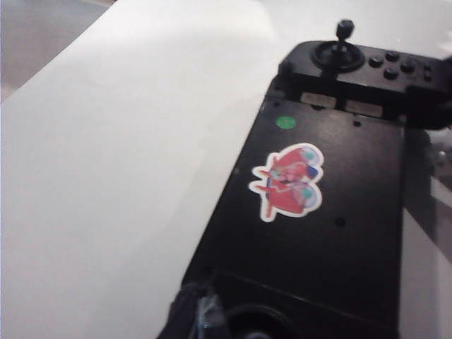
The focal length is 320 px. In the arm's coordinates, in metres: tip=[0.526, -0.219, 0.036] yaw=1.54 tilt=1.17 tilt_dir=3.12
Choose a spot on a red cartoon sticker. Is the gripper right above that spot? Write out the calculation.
Red cartoon sticker: pixel (287, 190)
Going straight down, the gripper lands at: (212, 338)
Error right in the picture ≈ 0.034 m
Error up in the picture ≈ 0.059 m
Picture right, in the arm's axes = (cos(yaw), sin(yaw)) = (cos(1.54), sin(1.54)) = (0.031, 1.000)
Picture up, in the arm's axes = (-sin(yaw), cos(yaw)) = (-1.000, 0.031)
Move = error right * picture right + error up * picture up = 0.034 * (0.031, 1.000) + 0.059 * (-1.000, 0.031) = (-0.058, 0.036) m
New position = tip + move = (0.526, -0.219) + (-0.058, 0.036) = (0.468, -0.183) m
Length of the move = sqrt((-0.058)^2 + 0.036^2) = 0.068 m
Lined up (within 0.02 m)? 0.068 >= 0.02, so no
